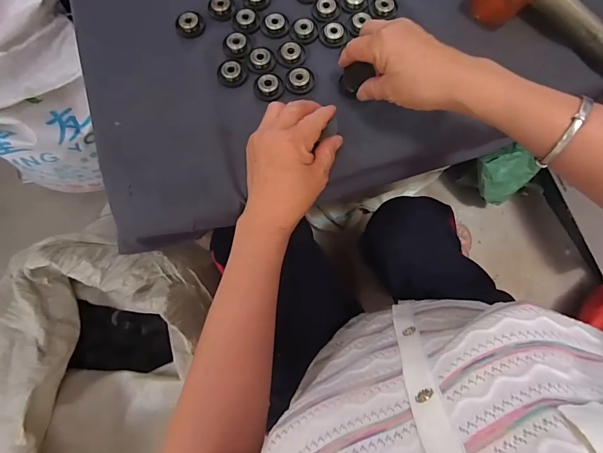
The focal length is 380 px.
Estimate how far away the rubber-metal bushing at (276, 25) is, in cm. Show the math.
Opposite edges: (262, 25), (288, 25)
Real size ≈ 3.0 cm
Size in the image = 288 - 262 = 26 px
Depth = focal length · real size / size in the image = 380 · 3.0 / 26 = 43.8 cm
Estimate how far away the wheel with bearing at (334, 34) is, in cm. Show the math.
Opposite edges: (319, 37), (349, 37)
Real size ≈ 3.4 cm
Size in the image = 349 - 319 = 30 px
Depth = focal length · real size / size in the image = 380 · 3.4 / 30 = 43.1 cm
